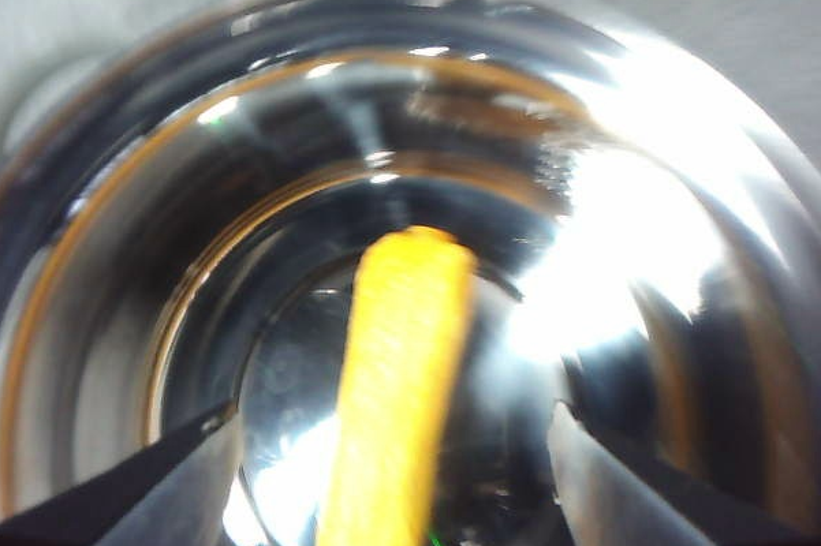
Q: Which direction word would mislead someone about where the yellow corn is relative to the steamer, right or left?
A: left
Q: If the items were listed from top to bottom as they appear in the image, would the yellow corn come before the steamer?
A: no
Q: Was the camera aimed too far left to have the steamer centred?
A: no
